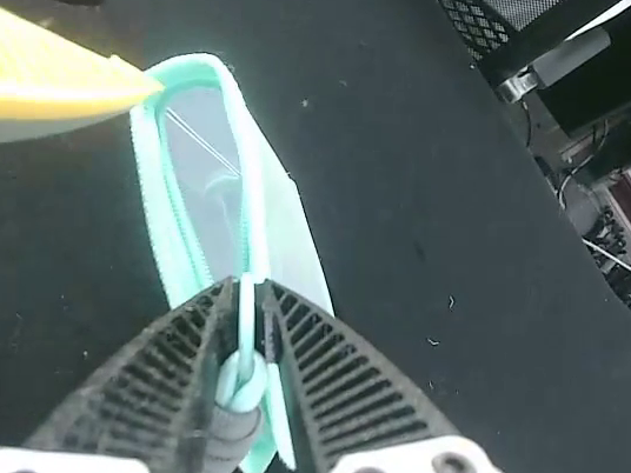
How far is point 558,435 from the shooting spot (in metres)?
0.392

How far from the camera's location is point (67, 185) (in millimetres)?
299

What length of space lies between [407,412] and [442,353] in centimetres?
29.4

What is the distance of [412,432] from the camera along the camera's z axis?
0.285ft

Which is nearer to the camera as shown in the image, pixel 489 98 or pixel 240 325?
pixel 240 325

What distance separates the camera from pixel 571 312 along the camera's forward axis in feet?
1.411

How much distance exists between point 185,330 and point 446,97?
14.90 inches

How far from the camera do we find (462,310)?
38.8cm

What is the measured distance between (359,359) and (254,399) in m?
0.038

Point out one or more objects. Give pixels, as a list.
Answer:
- thin mint green cord (239,375)

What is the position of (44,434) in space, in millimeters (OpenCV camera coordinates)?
(-41, 30, 80)

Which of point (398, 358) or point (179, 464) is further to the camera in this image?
point (398, 358)

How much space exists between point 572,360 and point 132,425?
1.336ft

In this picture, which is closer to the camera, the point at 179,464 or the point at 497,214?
the point at 179,464

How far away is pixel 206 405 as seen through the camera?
10.3cm

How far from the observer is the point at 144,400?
0.091 meters

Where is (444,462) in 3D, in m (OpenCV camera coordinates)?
(0.019, 0.034, 0.081)

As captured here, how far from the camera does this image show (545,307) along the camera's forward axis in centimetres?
42.0
